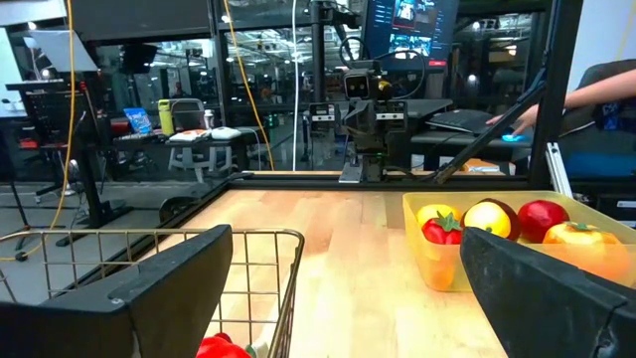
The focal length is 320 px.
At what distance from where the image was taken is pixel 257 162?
3.41m

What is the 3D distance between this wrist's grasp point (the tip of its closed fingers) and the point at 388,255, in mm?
391

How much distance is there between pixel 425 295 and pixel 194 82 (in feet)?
11.65

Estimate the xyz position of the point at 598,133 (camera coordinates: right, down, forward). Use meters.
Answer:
(0.998, -0.175, 1.143)

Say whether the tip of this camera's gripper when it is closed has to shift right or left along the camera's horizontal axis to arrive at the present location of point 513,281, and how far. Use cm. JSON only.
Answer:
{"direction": "right", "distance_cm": 4.0}

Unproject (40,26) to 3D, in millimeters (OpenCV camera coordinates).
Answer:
(-2517, -1398, 2859)

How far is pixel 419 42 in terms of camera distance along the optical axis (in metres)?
1.35

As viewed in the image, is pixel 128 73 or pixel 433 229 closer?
pixel 433 229

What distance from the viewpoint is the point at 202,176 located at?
115.75 inches

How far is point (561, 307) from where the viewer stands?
6.9 cm

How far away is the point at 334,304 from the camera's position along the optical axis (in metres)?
0.38

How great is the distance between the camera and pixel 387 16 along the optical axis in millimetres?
1239

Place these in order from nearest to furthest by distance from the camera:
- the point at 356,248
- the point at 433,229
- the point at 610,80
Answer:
the point at 433,229, the point at 356,248, the point at 610,80

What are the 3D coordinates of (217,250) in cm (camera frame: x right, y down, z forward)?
(-2.9, 1.9, 9.0)

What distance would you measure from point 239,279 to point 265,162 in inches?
119.86

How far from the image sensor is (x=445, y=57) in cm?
143.6

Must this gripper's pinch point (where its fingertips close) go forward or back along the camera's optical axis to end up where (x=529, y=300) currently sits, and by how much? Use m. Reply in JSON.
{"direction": "back", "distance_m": 0.032}

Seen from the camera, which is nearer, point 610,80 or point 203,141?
point 610,80

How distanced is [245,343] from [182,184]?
10.817 ft

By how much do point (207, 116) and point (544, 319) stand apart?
7.628ft

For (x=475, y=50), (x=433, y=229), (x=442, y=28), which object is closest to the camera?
(x=433, y=229)

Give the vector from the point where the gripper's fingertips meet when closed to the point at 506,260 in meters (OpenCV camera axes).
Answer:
(0.039, 0.002, -0.024)

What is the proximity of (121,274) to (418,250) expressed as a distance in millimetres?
391

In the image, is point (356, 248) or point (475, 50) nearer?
point (356, 248)

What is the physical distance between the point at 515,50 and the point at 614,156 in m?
2.37

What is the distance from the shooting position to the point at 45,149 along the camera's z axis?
194.9cm

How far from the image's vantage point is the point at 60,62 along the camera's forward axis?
263.7 centimetres
